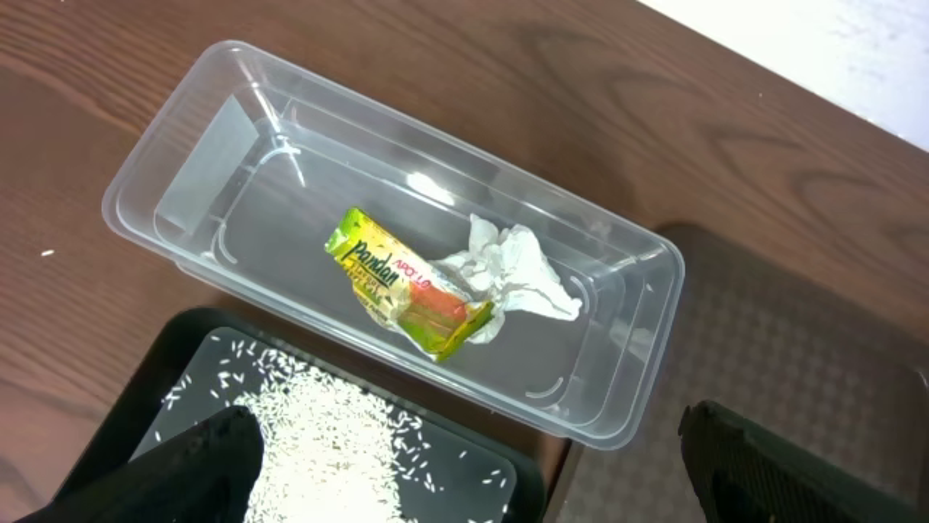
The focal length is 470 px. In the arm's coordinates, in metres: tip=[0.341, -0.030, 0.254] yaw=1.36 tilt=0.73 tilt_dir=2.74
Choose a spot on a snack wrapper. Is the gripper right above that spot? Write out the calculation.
Snack wrapper: at (414, 302)
Going straight down, the gripper lands at: (406, 398)
Gap right in the picture ~ 0.001 m
Gap up in the picture ~ 0.066 m
Picture right, in the arm's axes = (cos(yaw), sin(yaw)) = (cos(1.36), sin(1.36)) = (0.209, 0.978)
Picture up, in the arm's axes = (-sin(yaw), cos(yaw)) = (-0.978, 0.209)
Move = gap right * picture right + gap up * picture up = 0.001 * (0.209, 0.978) + 0.066 * (-0.978, 0.209) = (-0.064, 0.015) m
Target = tip + move = (0.341, -0.030) + (-0.064, 0.015) = (0.277, -0.015) m
Length of the move = sqrt((-0.064)**2 + 0.015**2) = 0.066 m
Lined up (within 0.02 m)? 0.066 >= 0.02, so no
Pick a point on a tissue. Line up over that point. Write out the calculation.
Tissue: at (504, 270)
Going straight down, the gripper lands at: (406, 398)
Gap right in the picture ~ 0.064 m
Gap up in the picture ~ 0.089 m
Picture right, in the arm's axes = (cos(yaw), sin(yaw)) = (cos(1.36), sin(1.36)) = (0.209, 0.978)
Picture up, in the arm's axes = (-sin(yaw), cos(yaw)) = (-0.978, 0.209)
Move = gap right * picture right + gap up * picture up = 0.064 * (0.209, 0.978) + 0.089 * (-0.978, 0.209) = (-0.074, 0.081) m
Target = tip + move = (0.341, -0.030) + (-0.074, 0.081) = (0.267, 0.051) m
Length of the move = sqrt((-0.074)**2 + 0.081**2) = 0.110 m
Lined up before moving (within 0.02 m)? 0.110 >= 0.02, so no
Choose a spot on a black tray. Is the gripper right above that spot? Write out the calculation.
Black tray: at (124, 436)
Going straight down, the gripper lands at: (406, 398)
Gap right in the picture ~ -0.183 m
Gap up in the picture ~ -0.026 m
Picture right, in the arm's axes = (cos(yaw), sin(yaw)) = (cos(1.36), sin(1.36)) = (0.209, 0.978)
Picture up, in the arm's axes = (-sin(yaw), cos(yaw)) = (-0.978, 0.209)
Move = gap right * picture right + gap up * picture up = -0.183 * (0.209, 0.978) + (-0.026) * (-0.978, 0.209) = (-0.013, -0.184) m
Target = tip + move = (0.341, -0.030) + (-0.013, -0.184) = (0.328, -0.214) m
Length of the move = sqrt((-0.013)**2 + (-0.184)**2) = 0.184 m
Lined up (within 0.02 m)? 0.184 >= 0.02, so no
